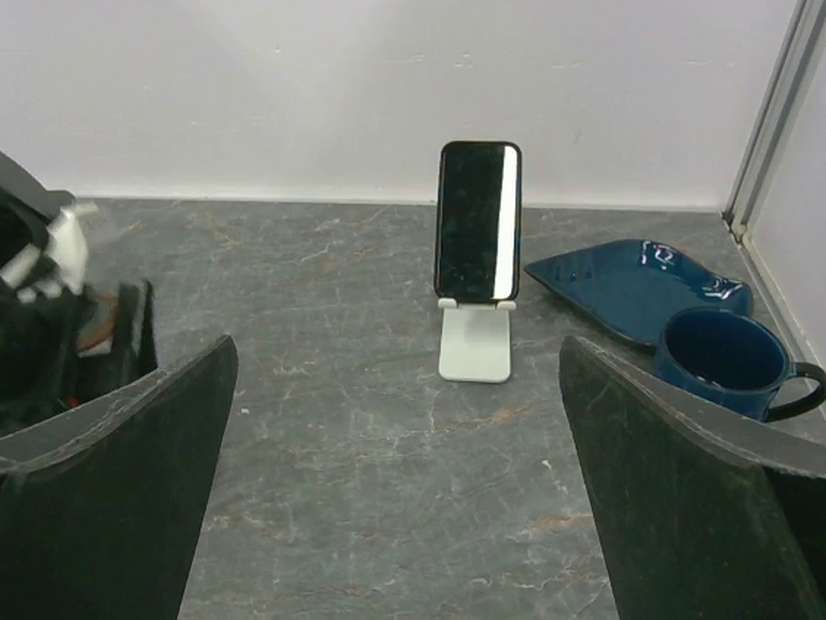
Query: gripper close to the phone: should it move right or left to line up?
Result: right
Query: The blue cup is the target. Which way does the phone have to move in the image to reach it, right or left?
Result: right
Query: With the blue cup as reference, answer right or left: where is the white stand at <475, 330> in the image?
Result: left
